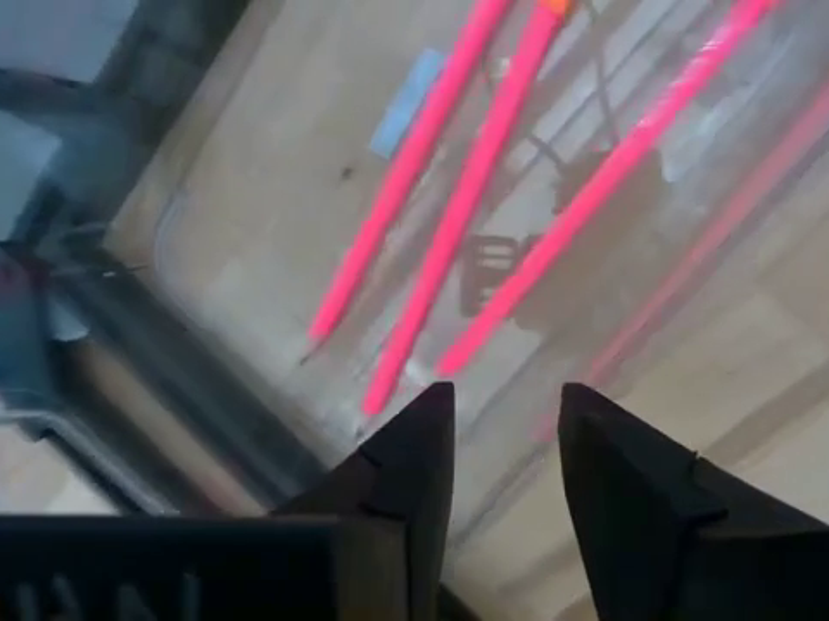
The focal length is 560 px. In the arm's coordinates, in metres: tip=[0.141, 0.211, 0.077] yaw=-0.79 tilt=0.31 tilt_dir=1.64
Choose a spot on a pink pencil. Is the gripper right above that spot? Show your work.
Pink pencil: at (582, 209)
Where the gripper would land: (551, 334)
Gap right in the image ~ 0.010 m
Gap up in the image ~ 0.044 m
Image right, in the arm's axes = (cos(yaw), sin(yaw)) = (cos(-0.79), sin(-0.79)) = (0.704, -0.710)
Image up, in the arm's axes = (-sin(yaw), cos(yaw)) = (0.710, 0.704)
Move = gap right * image right + gap up * image up = 0.010 * (0.704, -0.710) + 0.044 * (0.710, 0.704) = (0.038, 0.024) m
New position = tip + move = (0.141, 0.211) + (0.038, 0.024) = (0.179, 0.235) m
Distance to move = sqrt(0.038**2 + 0.024**2) = 0.045 m
Lined up (within 0.02 m)? 0.045 >= 0.02, so no
